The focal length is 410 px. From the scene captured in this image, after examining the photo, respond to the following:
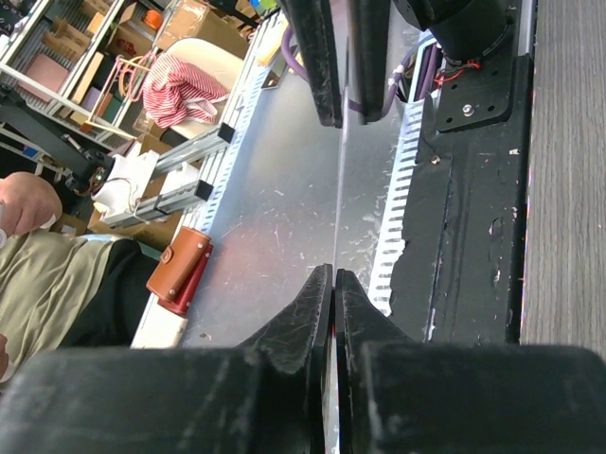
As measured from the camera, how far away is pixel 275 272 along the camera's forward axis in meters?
0.48

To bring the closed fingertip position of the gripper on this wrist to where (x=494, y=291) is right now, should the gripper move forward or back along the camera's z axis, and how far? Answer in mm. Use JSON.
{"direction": "forward", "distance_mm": 133}

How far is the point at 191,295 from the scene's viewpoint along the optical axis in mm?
593

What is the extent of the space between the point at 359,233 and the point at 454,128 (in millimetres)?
134

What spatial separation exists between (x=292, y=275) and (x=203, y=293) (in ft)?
0.60

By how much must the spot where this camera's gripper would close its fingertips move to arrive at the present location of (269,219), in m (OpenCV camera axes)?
(-0.053, -0.027, 0.387)

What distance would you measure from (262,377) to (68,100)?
3.86 meters

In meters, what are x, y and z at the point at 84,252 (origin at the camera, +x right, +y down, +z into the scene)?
(-0.499, 0.058, 0.987)

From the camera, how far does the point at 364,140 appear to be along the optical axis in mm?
464

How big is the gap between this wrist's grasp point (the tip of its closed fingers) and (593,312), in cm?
18.8

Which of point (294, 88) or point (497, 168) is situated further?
point (294, 88)

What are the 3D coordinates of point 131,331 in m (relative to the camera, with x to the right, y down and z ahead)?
(-0.352, 0.216, 0.876)

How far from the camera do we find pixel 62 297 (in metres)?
0.91

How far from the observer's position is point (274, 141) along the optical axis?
62.2 centimetres

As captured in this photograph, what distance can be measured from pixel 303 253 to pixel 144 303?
56.2 cm

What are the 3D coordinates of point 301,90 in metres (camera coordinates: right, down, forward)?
(-0.001, -0.209, 0.627)

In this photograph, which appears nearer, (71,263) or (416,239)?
(416,239)

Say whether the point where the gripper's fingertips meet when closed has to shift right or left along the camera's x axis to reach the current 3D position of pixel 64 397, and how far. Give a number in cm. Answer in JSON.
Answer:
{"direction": "left", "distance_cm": 2.9}

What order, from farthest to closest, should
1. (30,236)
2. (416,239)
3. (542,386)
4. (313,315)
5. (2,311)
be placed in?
(30,236)
(2,311)
(416,239)
(313,315)
(542,386)

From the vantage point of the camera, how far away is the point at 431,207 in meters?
0.35

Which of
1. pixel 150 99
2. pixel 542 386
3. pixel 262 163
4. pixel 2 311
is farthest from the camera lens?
pixel 150 99

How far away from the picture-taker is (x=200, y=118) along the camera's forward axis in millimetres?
1589

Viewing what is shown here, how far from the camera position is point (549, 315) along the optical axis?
0.25 metres

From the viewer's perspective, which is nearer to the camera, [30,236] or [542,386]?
[542,386]

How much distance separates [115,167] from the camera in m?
0.91

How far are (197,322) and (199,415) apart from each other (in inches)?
21.94

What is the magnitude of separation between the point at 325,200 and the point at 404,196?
4.43 inches
